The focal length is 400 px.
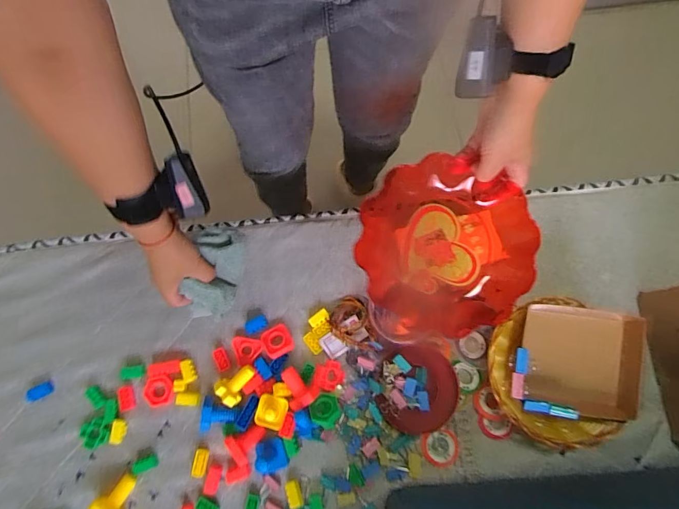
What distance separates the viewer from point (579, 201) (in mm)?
671

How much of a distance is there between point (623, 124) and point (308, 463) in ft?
6.134

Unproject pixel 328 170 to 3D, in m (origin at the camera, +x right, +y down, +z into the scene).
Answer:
(-0.033, -0.237, 1.132)

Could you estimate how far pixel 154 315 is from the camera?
2.065 ft

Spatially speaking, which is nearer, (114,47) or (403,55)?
(114,47)

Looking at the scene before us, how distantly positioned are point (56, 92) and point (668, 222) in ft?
2.767

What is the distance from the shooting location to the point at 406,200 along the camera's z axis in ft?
1.665

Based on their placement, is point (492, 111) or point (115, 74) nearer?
point (115, 74)

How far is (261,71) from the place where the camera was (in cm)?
54.0

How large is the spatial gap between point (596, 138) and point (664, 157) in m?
0.248

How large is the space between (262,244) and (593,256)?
21.05 inches

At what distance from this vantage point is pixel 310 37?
501mm

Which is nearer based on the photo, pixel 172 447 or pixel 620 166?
pixel 172 447

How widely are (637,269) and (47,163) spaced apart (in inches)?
74.75

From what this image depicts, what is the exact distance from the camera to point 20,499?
0.544 meters

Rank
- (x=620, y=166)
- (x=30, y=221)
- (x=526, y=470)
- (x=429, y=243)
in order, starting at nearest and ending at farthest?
(x=429, y=243) < (x=526, y=470) < (x=30, y=221) < (x=620, y=166)

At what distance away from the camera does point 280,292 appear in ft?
2.096

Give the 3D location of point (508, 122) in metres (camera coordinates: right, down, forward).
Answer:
(0.177, -0.139, 0.429)

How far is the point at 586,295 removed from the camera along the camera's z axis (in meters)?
0.637

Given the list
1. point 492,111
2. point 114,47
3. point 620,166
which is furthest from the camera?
point 620,166

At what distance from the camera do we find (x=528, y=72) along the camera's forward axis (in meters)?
0.389

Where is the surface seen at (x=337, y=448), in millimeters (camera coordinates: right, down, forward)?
(-3, 278, 576)

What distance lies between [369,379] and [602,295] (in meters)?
0.390
